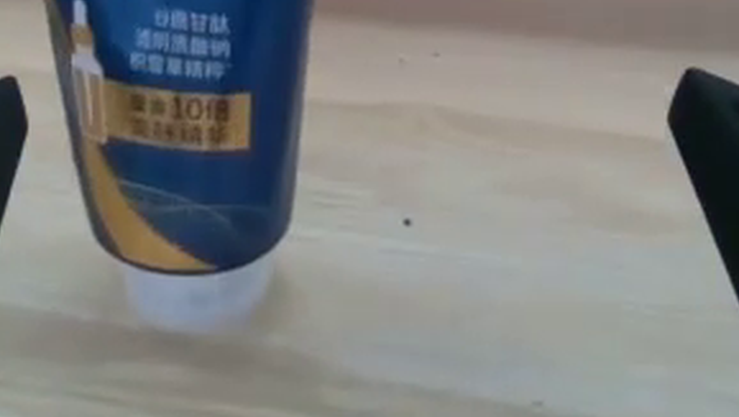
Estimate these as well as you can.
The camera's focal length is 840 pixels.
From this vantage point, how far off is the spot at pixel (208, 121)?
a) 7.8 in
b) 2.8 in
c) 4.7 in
a) 7.8 in
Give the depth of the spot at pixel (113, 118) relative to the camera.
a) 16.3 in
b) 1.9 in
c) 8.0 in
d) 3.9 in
c) 8.0 in
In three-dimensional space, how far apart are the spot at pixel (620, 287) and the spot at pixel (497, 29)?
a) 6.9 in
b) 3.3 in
a) 6.9 in
